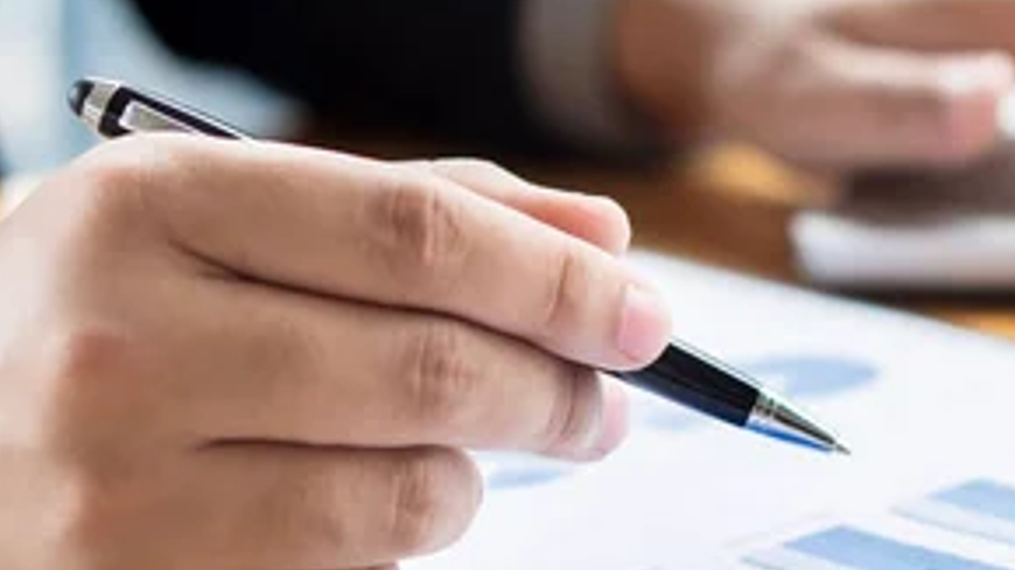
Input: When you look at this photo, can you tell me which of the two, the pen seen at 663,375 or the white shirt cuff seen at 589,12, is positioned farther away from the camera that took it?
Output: The white shirt cuff
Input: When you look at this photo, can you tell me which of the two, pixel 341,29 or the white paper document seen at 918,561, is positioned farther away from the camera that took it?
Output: Pixel 341,29
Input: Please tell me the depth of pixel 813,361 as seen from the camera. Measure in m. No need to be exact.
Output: 0.85 m
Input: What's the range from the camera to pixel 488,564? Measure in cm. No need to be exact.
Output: 75 cm
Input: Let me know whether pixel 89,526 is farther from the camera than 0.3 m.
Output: Yes
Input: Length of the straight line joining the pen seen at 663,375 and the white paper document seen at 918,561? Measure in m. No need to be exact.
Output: 0.06 m
